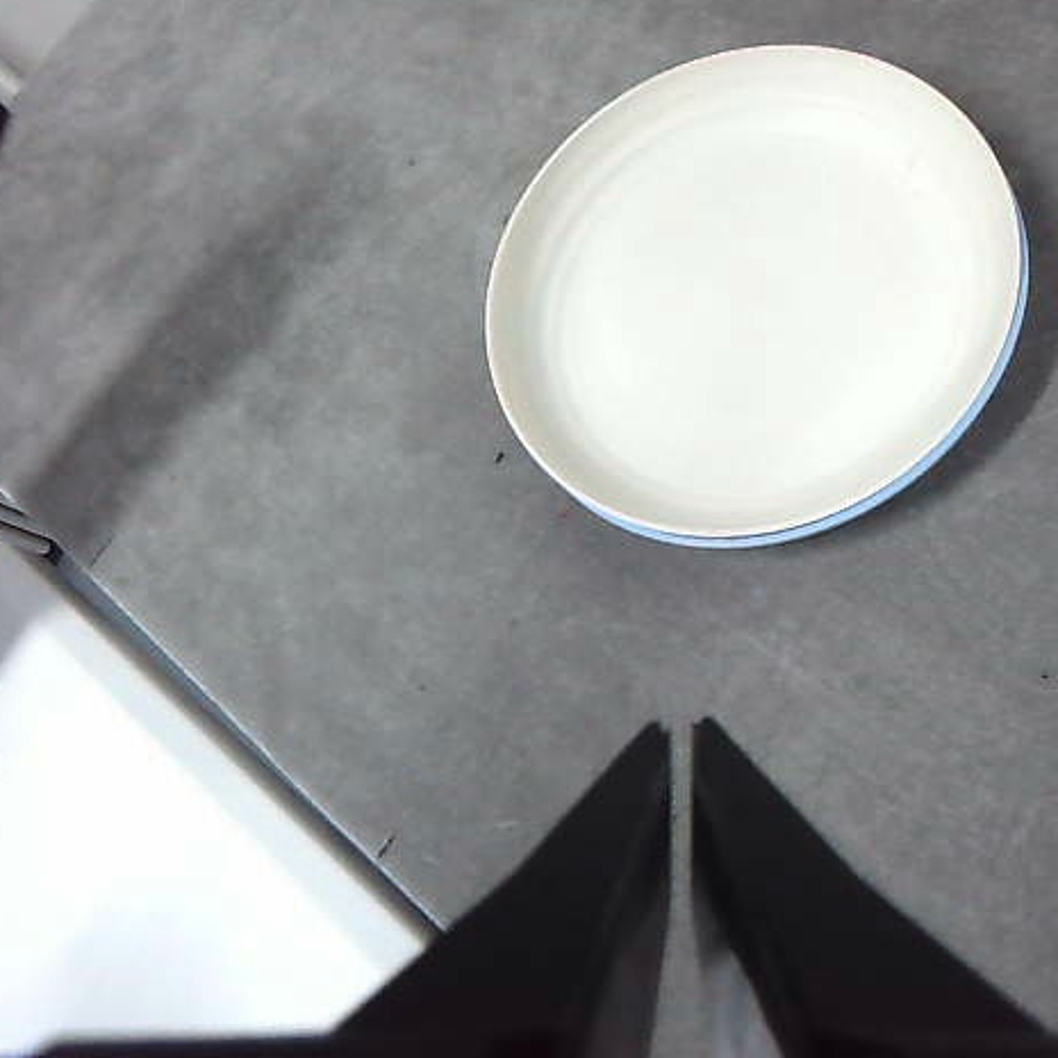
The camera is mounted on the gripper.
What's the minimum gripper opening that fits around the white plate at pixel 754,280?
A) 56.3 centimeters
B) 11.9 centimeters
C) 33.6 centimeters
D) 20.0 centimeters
D) 20.0 centimeters
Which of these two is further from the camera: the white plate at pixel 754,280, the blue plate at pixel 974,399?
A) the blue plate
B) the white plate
B) the white plate
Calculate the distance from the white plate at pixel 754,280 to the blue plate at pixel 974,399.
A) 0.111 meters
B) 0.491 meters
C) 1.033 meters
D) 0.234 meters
A) 0.111 meters
